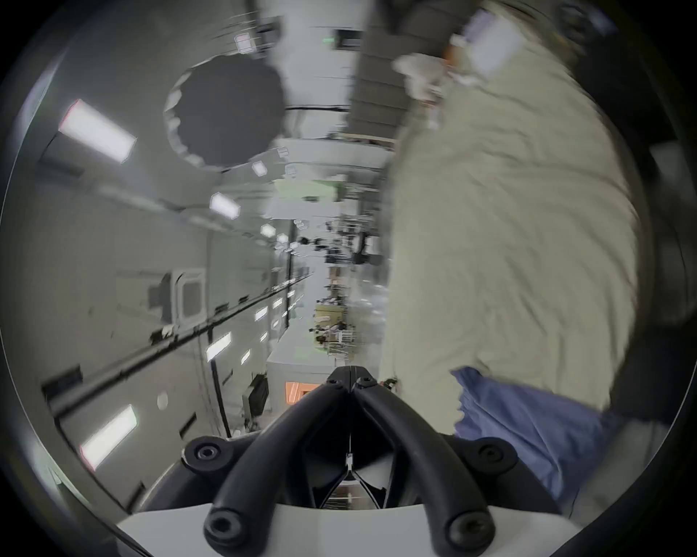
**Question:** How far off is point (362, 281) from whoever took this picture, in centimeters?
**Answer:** ~477.8 cm

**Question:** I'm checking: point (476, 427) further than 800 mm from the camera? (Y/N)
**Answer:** N

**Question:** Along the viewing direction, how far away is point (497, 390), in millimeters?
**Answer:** ~314 mm

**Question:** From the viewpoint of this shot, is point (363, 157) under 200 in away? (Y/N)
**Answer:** Y

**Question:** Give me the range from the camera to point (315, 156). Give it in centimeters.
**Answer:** ~307.9 cm

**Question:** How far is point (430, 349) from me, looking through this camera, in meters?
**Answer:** ~0.644 m

